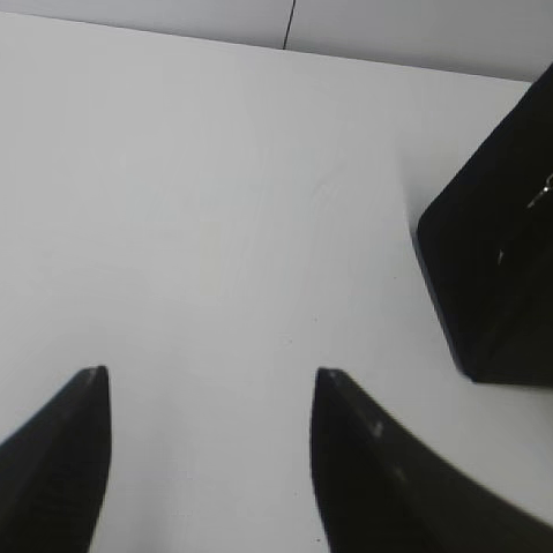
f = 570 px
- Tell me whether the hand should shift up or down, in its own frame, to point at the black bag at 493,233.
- Down.
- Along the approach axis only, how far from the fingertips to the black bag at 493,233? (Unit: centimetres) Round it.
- Around 26 cm.
